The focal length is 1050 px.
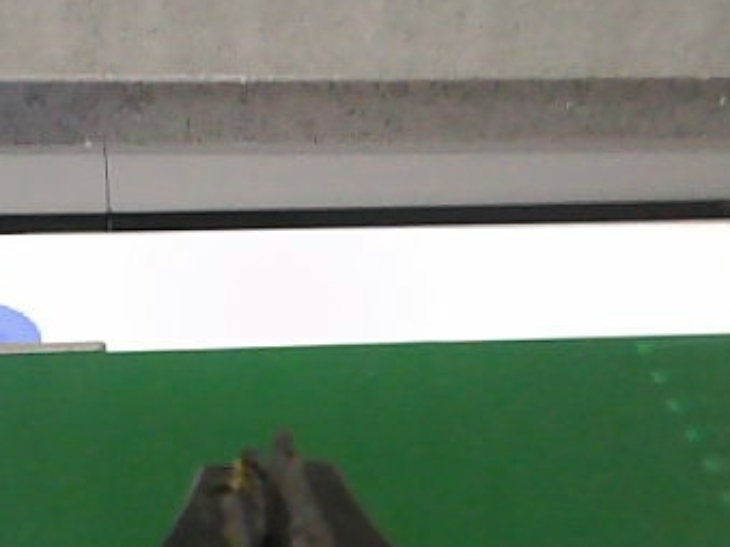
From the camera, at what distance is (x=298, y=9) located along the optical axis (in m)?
0.602

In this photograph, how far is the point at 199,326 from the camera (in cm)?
50.9

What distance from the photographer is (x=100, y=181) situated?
0.564 metres

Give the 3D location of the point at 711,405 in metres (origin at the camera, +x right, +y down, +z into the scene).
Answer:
(0.121, 0.047, 0.388)

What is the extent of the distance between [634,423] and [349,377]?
9.9cm

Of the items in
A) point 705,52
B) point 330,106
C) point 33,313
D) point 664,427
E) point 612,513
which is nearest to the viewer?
point 612,513

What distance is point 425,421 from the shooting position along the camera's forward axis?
370 mm

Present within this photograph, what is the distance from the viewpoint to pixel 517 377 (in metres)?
0.393

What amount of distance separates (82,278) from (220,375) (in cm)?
18.4

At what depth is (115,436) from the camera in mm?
351

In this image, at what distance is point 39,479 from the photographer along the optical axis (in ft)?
1.091

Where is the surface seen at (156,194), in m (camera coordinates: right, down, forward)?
(-0.115, -0.043, 0.574)

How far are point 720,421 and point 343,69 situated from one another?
26.1 cm

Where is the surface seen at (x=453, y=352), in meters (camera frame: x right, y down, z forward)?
(0.033, 0.030, 0.402)

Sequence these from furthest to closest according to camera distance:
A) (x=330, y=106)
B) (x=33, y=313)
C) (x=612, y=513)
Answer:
1. (x=330, y=106)
2. (x=33, y=313)
3. (x=612, y=513)

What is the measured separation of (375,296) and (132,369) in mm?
185

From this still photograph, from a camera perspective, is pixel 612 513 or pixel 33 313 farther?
pixel 33 313

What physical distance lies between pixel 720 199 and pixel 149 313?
1.089ft

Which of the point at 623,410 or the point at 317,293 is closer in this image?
the point at 623,410

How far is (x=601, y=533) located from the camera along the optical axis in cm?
33.6

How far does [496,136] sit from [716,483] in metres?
0.258

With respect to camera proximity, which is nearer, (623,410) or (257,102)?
(623,410)

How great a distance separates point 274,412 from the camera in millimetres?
367
